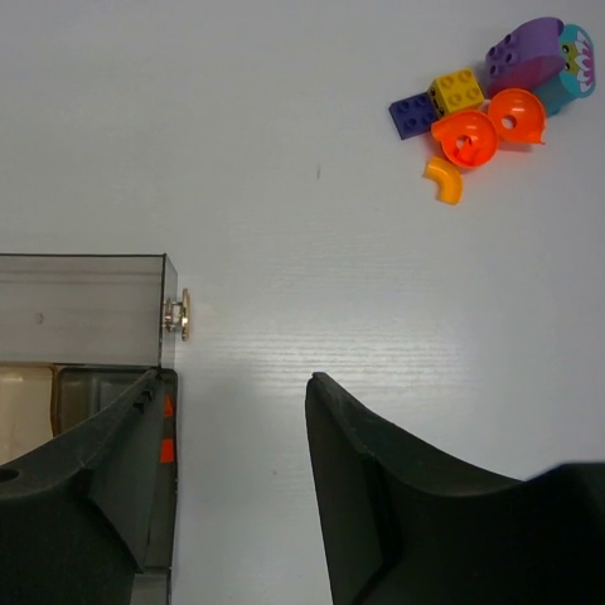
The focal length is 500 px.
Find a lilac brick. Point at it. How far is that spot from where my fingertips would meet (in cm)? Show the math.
Where the fingertips would meet: at (234, 383), depth: about 14.9 cm
Lilac brick: at (527, 57), depth: about 37.2 cm
Ahead = object depth - fingertip depth = 37.2 - 14.9 = 22.3 cm
Right of the fingertips: about 22.0 cm
Down from the fingertips: about -21.2 cm
Distance = sqrt(ahead^2 + right^2 + down^2) = sqrt(22.3^2 + 22.0^2 + (-21.2)^2) = 37.8 cm
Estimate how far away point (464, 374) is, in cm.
39.2
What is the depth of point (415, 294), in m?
0.401
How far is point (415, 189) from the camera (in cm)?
41.3
